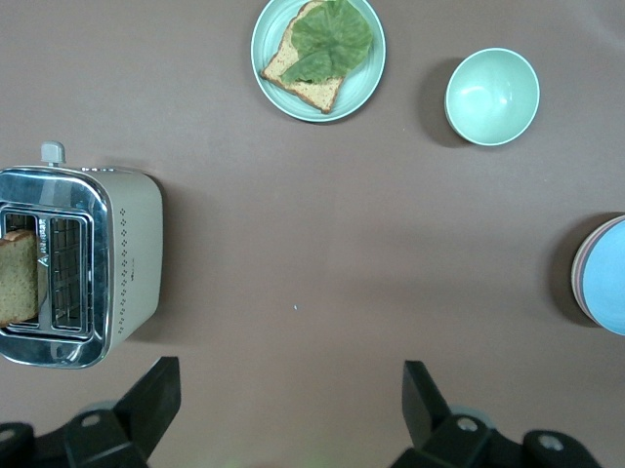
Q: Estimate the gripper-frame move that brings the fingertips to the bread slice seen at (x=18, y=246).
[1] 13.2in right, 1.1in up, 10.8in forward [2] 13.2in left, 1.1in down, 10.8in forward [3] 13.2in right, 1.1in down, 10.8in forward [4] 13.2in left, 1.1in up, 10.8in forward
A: [4] 13.2in left, 1.1in up, 10.8in forward
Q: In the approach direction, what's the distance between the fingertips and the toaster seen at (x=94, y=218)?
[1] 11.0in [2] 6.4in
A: [1] 11.0in
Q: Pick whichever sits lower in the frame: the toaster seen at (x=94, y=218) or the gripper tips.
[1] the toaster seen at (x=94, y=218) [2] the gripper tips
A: [2] the gripper tips
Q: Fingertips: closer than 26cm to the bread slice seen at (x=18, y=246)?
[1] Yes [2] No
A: [2] No
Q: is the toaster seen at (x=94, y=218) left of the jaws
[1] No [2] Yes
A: [2] Yes
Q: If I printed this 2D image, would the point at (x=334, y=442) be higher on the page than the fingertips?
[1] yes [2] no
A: [2] no
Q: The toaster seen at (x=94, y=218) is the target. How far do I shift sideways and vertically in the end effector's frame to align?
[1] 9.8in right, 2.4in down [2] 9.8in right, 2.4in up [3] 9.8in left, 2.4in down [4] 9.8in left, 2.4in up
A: [4] 9.8in left, 2.4in up
